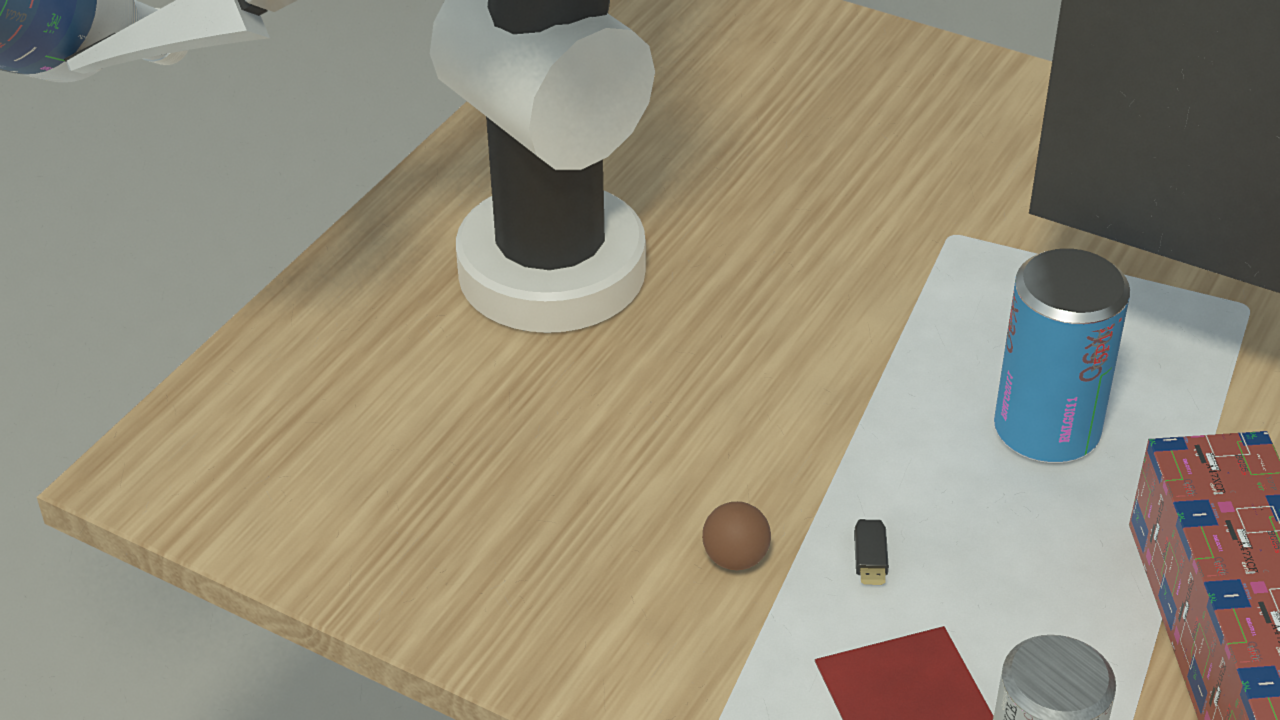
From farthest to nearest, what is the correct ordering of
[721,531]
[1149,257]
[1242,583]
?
1. [1149,257]
2. [721,531]
3. [1242,583]

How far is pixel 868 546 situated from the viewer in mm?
1172

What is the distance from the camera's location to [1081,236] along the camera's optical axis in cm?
139.8

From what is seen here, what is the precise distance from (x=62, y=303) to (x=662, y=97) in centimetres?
128.5

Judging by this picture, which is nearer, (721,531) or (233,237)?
(721,531)

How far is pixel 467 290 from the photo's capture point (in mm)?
1341

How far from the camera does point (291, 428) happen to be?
49.82 inches

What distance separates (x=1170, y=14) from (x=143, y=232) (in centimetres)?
183.0

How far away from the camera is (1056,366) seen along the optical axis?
3.858 ft

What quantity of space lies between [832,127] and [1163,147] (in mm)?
380

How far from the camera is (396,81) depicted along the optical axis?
2.917 m

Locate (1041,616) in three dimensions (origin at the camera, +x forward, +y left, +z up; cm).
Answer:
(114.5, -22.8, -14.5)

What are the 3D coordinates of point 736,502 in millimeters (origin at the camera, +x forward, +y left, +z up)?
(1164, -56, -82)

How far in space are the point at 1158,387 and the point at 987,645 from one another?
9.79 inches

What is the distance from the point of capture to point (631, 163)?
146.5 cm

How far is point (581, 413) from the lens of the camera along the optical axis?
1.273 m
